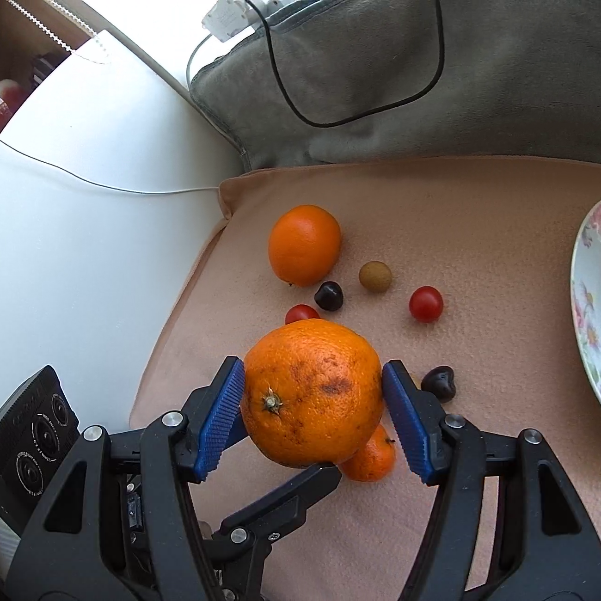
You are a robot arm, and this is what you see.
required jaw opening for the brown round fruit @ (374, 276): 27 mm.
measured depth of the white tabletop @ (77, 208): 260 mm.
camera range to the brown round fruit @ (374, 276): 219 mm.
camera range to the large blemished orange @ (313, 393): 109 mm.
